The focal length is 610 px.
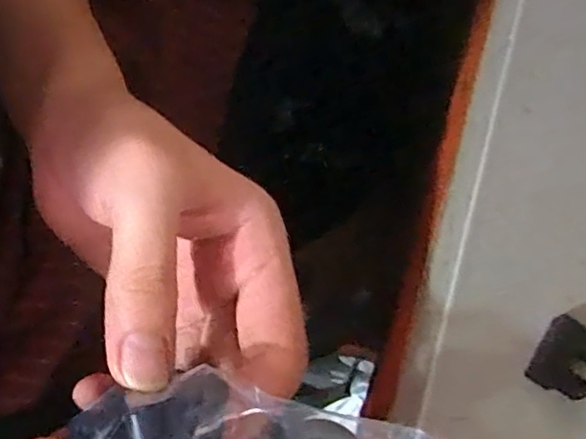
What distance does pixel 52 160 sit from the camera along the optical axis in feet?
0.690

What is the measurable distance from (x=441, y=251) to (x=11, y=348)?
0.209 m

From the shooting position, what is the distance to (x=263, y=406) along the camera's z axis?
165 millimetres

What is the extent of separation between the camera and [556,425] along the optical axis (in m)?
0.225

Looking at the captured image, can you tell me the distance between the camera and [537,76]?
0.948 feet

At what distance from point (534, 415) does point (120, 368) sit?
5.67 inches

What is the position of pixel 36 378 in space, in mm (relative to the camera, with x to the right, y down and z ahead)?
(-135, 84, 296)

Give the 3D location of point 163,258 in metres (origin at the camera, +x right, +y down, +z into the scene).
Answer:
(-0.039, 0.012, 0.175)

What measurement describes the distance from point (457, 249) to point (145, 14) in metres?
0.295

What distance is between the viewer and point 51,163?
211mm

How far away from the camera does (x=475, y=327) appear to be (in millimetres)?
231

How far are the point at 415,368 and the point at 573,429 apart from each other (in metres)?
0.055

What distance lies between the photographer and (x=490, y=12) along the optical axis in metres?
0.321

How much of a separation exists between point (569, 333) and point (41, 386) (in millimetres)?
240

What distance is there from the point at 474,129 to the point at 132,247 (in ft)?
0.536

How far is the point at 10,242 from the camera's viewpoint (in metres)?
0.300

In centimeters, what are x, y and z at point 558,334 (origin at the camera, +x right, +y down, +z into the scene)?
(9.0, 4.2, 23.5)

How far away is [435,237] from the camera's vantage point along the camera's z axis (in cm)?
26.1
